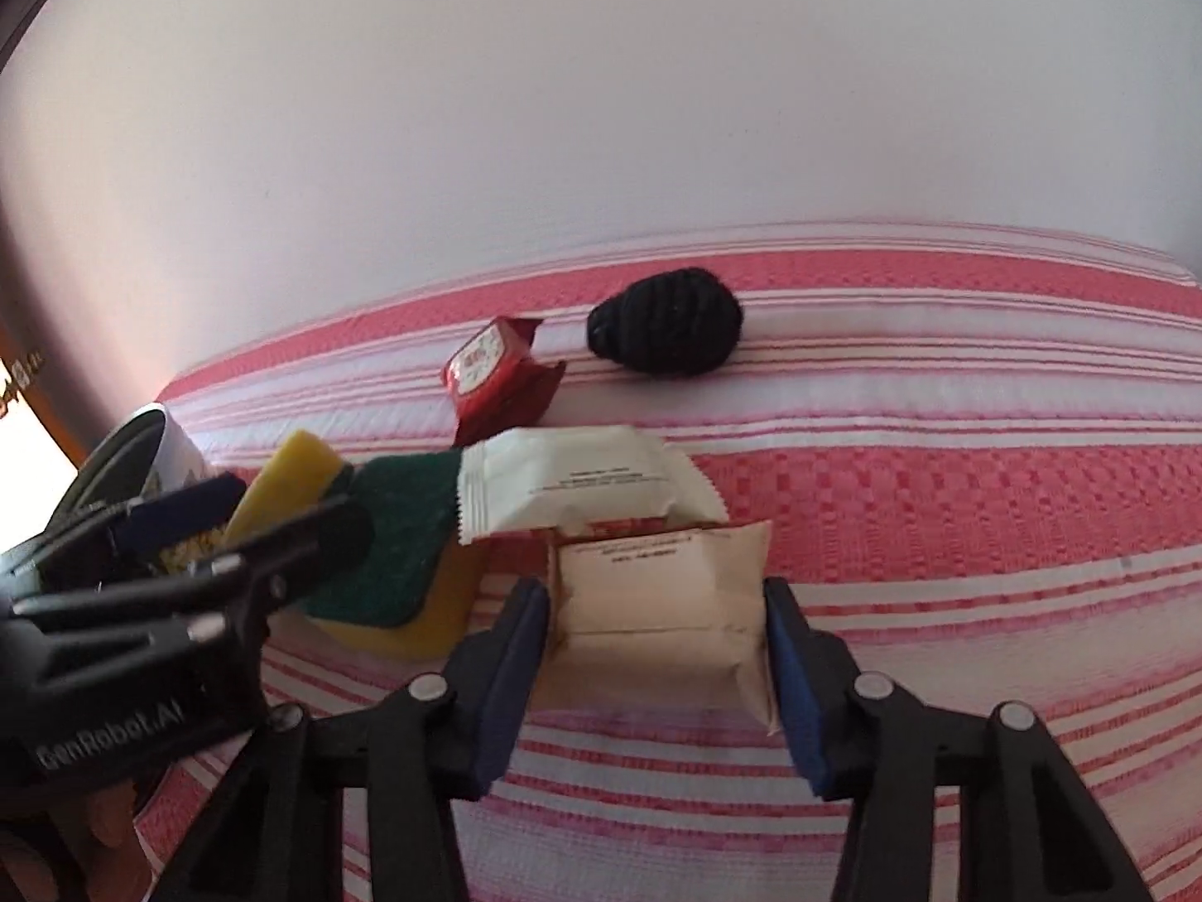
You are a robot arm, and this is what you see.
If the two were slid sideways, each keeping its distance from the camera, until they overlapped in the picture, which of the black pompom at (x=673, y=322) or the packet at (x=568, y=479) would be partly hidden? The black pompom
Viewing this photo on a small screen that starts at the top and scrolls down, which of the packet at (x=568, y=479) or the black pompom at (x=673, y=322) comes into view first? The black pompom
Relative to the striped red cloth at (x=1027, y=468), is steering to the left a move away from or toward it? Away from
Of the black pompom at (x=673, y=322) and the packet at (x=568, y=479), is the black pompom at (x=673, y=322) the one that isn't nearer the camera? Yes
